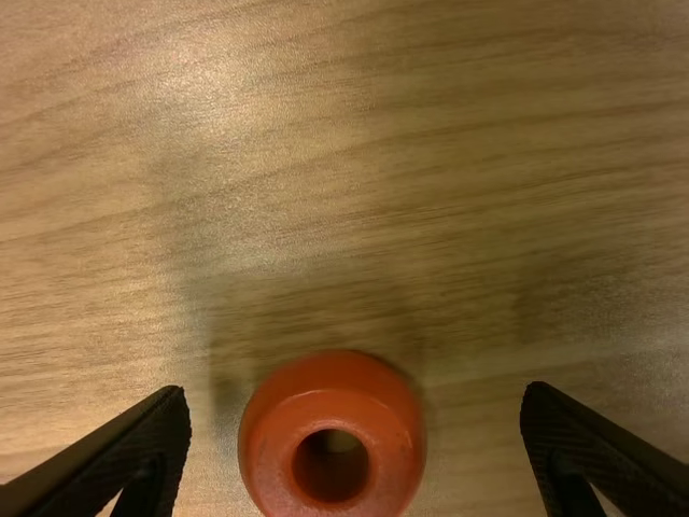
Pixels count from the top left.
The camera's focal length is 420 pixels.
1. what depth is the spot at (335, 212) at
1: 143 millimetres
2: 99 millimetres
2: 99 millimetres
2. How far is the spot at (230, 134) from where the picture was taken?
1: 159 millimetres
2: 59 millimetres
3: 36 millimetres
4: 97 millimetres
4: 97 millimetres
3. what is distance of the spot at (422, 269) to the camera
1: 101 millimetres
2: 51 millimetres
1: 101 millimetres
